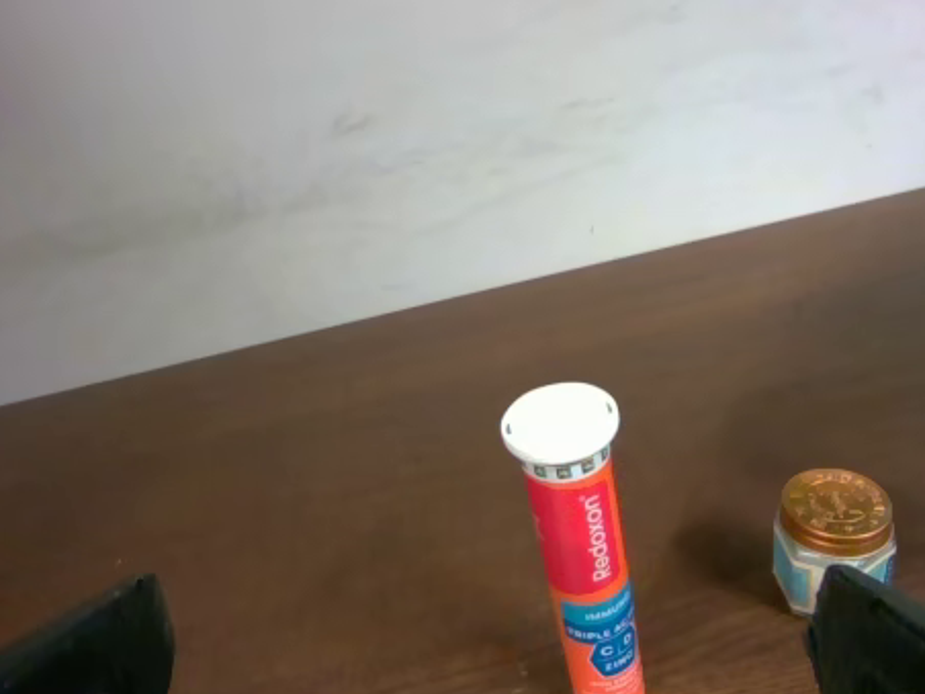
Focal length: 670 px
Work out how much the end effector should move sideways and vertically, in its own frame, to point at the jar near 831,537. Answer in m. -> Move the gripper 0.121 metres to the right and 0.087 metres down.
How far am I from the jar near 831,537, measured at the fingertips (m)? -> Around 0.189 metres, I'd say.
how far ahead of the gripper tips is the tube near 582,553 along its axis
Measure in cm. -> 8.1 centimetres more.
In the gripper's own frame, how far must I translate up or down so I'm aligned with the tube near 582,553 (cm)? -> You'd move 6.2 centimetres down.
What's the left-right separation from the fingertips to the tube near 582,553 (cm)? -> Approximately 2.5 centimetres to the right.
